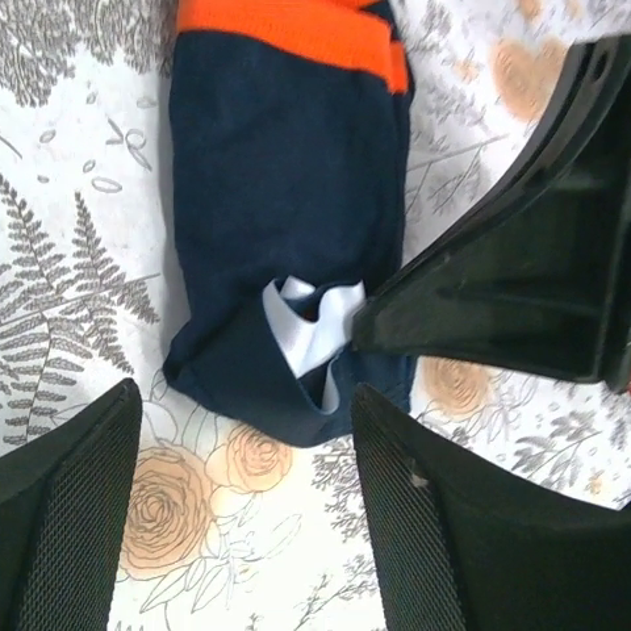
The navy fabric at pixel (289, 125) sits 20.0 cm from the camera.
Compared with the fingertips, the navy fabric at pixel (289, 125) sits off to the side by 1.4 cm right.
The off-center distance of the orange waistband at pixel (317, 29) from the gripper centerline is 2.4 cm right.
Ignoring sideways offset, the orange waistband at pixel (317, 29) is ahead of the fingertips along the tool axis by 12.5 cm.
